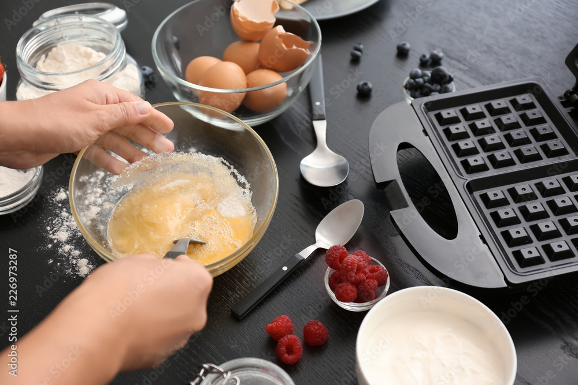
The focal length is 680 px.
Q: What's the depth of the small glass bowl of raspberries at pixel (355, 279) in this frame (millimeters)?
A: Around 580 mm.
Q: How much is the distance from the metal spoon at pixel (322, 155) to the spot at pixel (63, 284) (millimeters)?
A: Around 278 mm.
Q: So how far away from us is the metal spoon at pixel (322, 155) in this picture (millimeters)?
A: Around 693 mm.
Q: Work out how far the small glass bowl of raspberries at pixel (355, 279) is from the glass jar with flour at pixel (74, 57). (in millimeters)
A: Around 394 mm.
